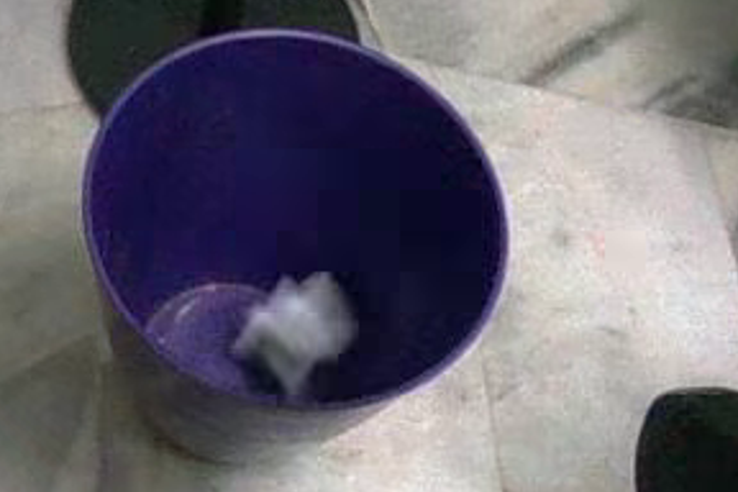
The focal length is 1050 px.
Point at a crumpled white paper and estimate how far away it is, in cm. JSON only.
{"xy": [293, 329], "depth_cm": 85.0}
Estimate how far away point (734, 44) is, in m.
1.127
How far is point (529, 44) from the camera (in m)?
1.067
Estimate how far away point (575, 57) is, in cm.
107.4
